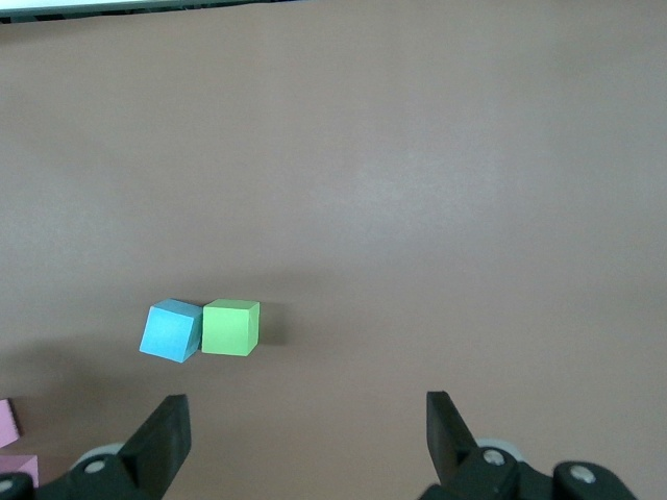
[request] The blue block at (172, 333) width?
A: 7 cm
B: 5 cm
[reply] A
